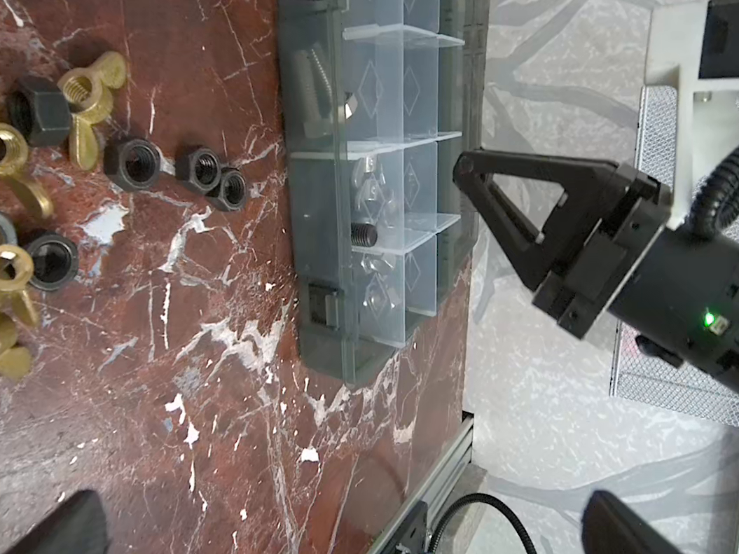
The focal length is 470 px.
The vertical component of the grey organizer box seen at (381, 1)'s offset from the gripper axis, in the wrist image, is eight centimetres up.
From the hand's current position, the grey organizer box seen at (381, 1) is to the right.
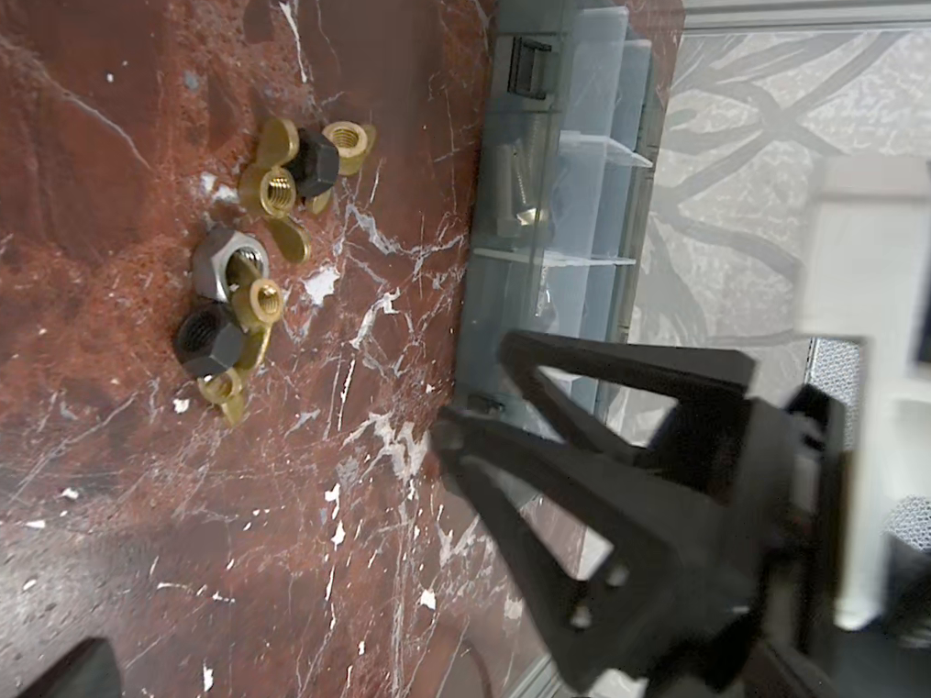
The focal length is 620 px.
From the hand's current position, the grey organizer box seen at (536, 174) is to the right.
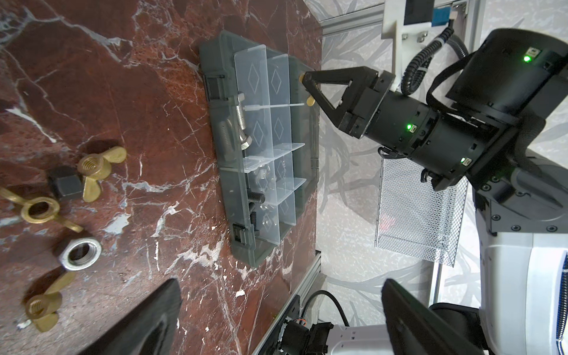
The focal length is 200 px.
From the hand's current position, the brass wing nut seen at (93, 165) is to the left.
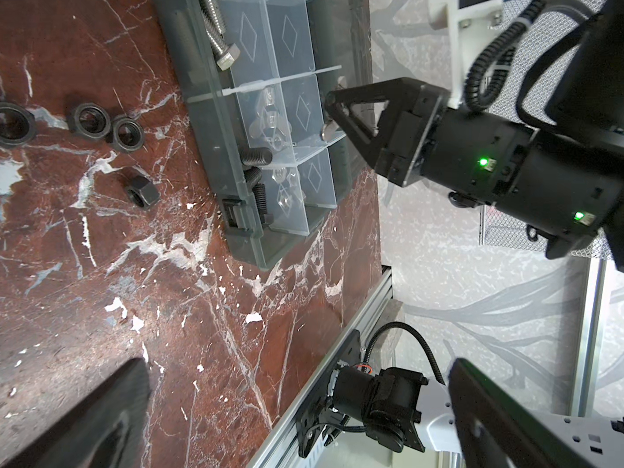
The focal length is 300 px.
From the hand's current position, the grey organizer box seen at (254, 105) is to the left.
